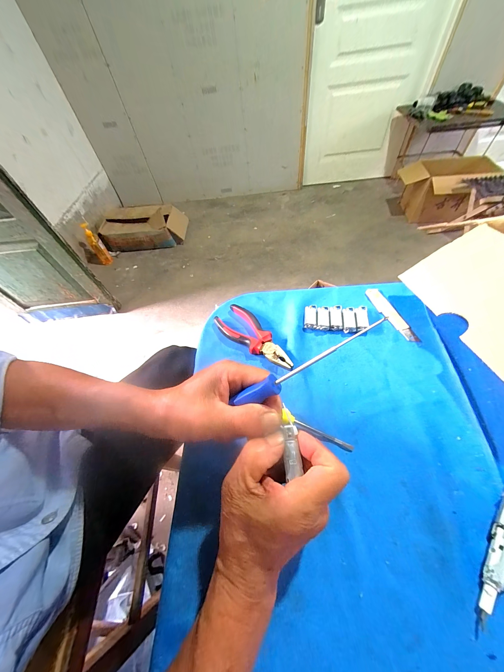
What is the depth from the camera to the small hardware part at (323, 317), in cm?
38.4
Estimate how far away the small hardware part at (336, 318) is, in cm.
38.1
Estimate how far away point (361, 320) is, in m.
0.367
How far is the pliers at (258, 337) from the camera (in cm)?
36.7
